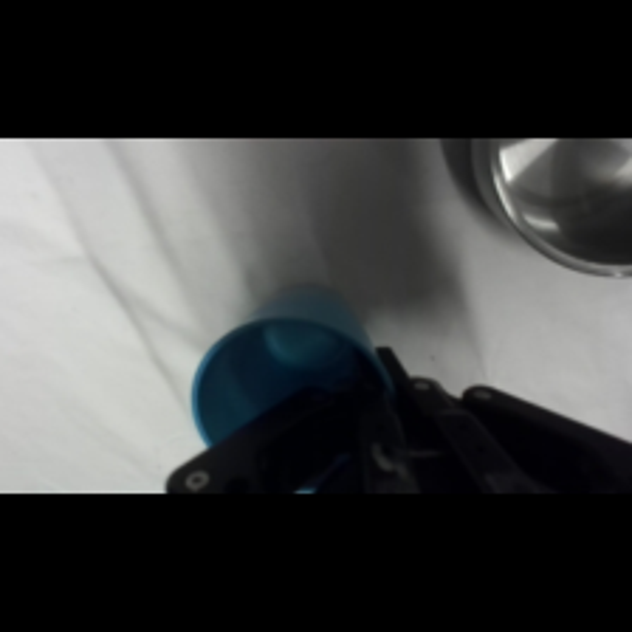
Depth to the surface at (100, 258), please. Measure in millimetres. Roughly 193 mm from the viewpoint.
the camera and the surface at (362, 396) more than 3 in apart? Yes
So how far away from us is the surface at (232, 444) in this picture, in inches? The depth is 3.6 in.
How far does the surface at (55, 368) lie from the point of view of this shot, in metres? 0.218 m or so.
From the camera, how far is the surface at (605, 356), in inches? That's 8.3 in.
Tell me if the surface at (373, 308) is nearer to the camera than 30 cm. Yes
